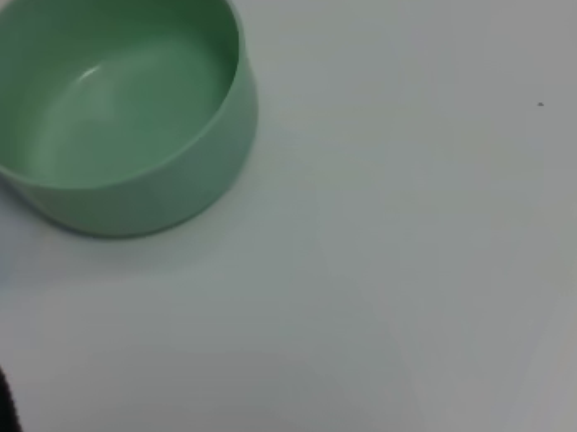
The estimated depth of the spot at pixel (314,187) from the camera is 43.9 centimetres.
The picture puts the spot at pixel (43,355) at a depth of 41.9 centimetres.
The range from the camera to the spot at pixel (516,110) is 44.2 centimetres.
